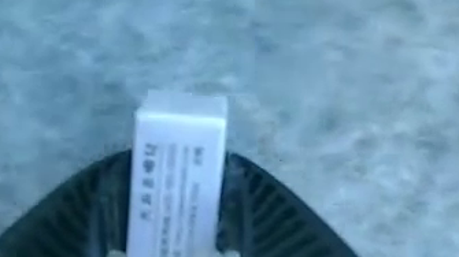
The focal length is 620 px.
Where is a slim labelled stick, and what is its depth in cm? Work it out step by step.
Pixel: (181, 136)
Endpoints: (128, 234), (215, 241)
Size in the image = √((215 - 128)² + (241 - 234)²) = 87 px
True size ≈ 1.7 cm
Depth = focal length × true size / size in the image = 620 × 1.7 / 87 = 12.1 cm
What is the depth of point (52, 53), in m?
0.14
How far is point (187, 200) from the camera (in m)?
0.12
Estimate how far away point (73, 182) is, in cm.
11.6
